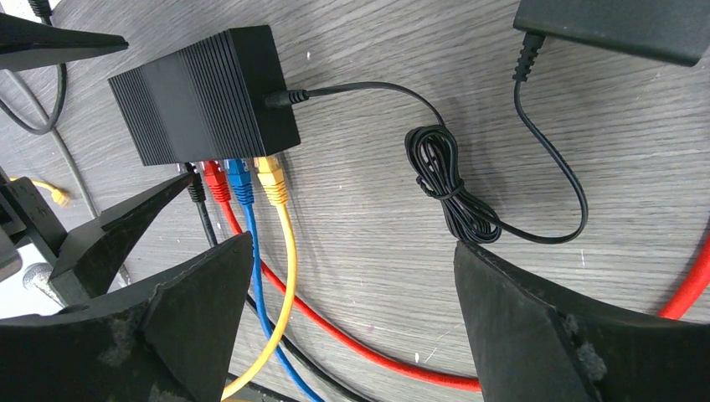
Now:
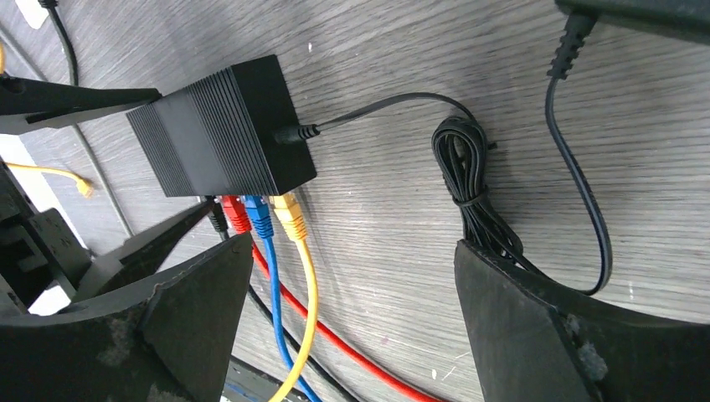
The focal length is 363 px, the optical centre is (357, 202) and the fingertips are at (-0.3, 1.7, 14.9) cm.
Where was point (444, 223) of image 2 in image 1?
[426, 209]
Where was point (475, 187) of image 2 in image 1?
[454, 179]
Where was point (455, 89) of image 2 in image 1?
[436, 90]
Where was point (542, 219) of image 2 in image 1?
[509, 200]
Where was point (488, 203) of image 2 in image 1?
[465, 191]
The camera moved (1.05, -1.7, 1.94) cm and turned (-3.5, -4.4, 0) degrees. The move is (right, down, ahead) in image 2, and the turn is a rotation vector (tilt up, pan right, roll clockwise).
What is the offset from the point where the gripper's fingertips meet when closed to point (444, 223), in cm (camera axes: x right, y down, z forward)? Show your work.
Match in image 1: (426, 209)
Lens distortion: small
With the camera's turn undone = (426, 209) rotated by (3.5, 4.4, 0) degrees = (455, 187)
Parallax in y = 187 - 223 = -36 px
Pixels from centre = 187 - 202 = -15 px
Depth = (focal length * move down - pixels from centre * move ahead) / parallax = (363 * (-1.7) - (-15) * 1.94) / (-36) = (-617.1 - (-29.1)) / (-36) = -588 / (-36) = 16.3 cm
Right of the camera = (x - centre x) * depth / focal length = (444 - 357) * 16.3 / 363 = 3.9 cm
Down from the camera = (y - centre y) * depth / focal length = (223 - 202) * 16.3 / 363 = 0.9 cm
Offset = (right, down, depth) - fingertips = (3.9, 0.9, 16.3) - (-0.3, 1.7, 14.9) = (4.2, -0.8, 1.4) cm
Between the fingers? maybe
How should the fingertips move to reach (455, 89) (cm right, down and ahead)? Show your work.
Match in image 1: (436, 90)
Lens distortion: small
With the camera's turn undone = (436, 90) rotated by (3.5, 4.4, 0) degrees = (468, 63)
Parallax in y = 63 - 89 = -26 px
Pixels from centre = 63 - 202 = -139 px
Depth = (focal length * move down - pixels from centre * move ahead) / parallax = (363 * (-1.7) - (-139) * 1.94) / (-26) = (-617.1 - (-269.66)) / (-26) = -347.44 / (-26) = 13.4 cm
Right of the camera = (x - centre x) * depth / focal length = (455 - 357) * 13.4 / 363 = 3.6 cm
Down from the camera = (y - centre y) * depth / focal length = (89 - 202) * 13.4 / 363 = -4.2 cm
Offset = (right, down, depth) - fingertips = (3.6, -4.2, 13.4) - (-0.3, 1.7, 14.9) = (3.9, -5.9, -1.5) cm
Between the fingers? no
